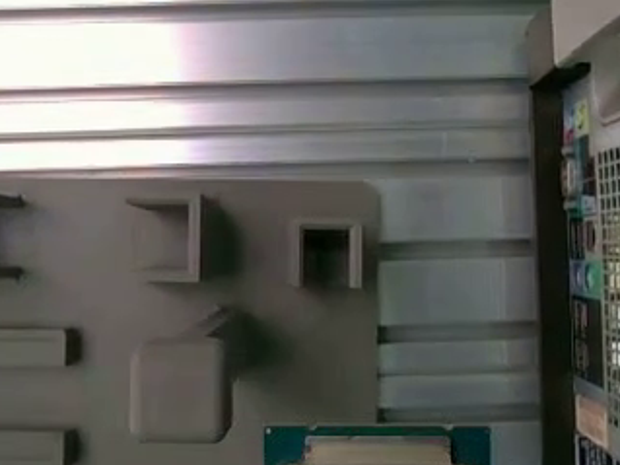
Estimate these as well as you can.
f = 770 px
Operator: Could you tell me how far apart point (x=199, y=277) and point (x=341, y=61) really are? No need to be exact.
Robot: Approx. 128 mm
Operator: Could you tell me how far apart point (x=148, y=166) and point (x=43, y=386) really are? No need to be exact.
Robot: Approx. 116 mm
Operator: Could you tell me how far apart point (x=496, y=195) and point (x=440, y=72) really are? No need to be exact.
Robot: Approx. 66 mm
